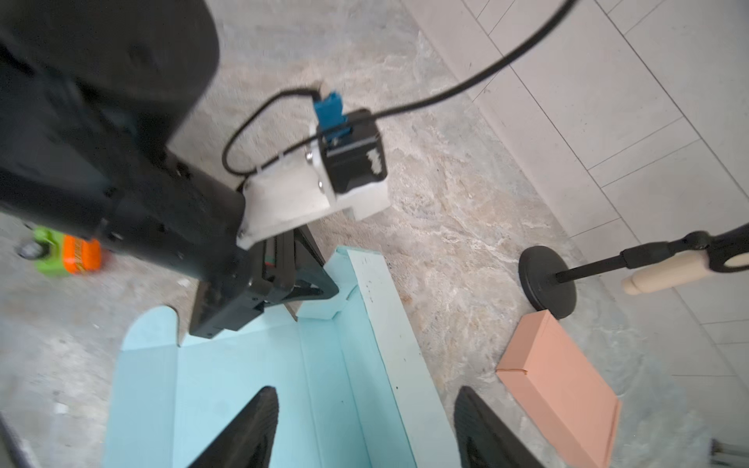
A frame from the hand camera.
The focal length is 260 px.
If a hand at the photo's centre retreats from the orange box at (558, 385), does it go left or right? Left.
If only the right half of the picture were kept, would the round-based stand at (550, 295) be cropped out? No.
